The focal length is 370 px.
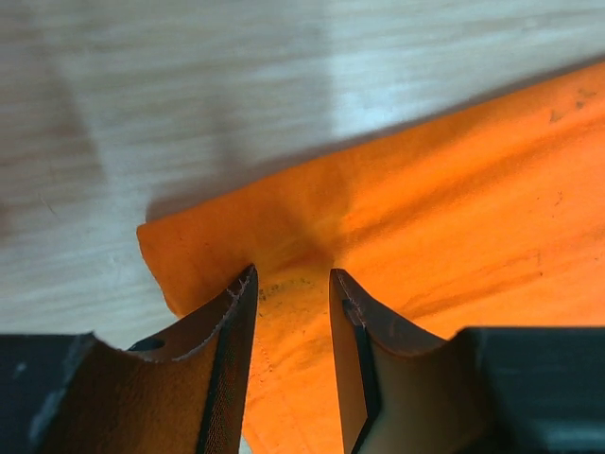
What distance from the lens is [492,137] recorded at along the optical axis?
0.453 feet

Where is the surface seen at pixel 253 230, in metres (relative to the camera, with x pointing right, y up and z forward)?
(-0.019, 0.000, 0.139)

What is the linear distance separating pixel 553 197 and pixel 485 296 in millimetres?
55

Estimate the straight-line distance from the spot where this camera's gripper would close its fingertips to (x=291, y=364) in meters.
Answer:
0.05

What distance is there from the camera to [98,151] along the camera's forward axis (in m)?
0.12

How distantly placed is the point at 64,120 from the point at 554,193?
0.614 ft

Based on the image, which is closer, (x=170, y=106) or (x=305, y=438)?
(x=170, y=106)

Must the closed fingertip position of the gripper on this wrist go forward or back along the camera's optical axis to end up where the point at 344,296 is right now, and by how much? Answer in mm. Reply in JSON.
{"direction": "back", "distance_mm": 39}

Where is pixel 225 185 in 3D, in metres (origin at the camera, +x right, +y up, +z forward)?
(-0.028, 0.015, 0.133)

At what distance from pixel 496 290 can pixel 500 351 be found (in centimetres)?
16.6

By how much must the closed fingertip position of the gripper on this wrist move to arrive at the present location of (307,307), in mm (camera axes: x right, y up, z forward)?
(5, -16, 12)

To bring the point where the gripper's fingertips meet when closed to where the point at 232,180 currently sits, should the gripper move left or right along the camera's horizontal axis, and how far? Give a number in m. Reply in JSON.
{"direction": "left", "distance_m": 0.022}

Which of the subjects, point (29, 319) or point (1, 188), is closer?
point (1, 188)

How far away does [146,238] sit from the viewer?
0.13 meters

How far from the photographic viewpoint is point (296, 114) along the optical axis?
126 mm

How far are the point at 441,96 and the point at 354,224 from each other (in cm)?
5.6

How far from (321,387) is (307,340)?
3.3 centimetres

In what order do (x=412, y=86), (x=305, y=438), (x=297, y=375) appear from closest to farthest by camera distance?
(x=412, y=86)
(x=297, y=375)
(x=305, y=438)

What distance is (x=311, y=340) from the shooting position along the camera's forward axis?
17.1 cm

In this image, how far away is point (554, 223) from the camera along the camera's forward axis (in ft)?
0.54

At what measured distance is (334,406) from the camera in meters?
0.20

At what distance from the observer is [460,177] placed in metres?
0.14

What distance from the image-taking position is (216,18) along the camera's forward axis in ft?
0.36

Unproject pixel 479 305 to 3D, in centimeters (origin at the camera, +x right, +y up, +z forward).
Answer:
(8.7, -3.7, 18.2)

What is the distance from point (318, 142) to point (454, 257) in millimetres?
82

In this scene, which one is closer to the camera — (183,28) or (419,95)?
(183,28)

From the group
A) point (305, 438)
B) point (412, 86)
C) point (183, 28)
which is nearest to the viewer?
point (183, 28)
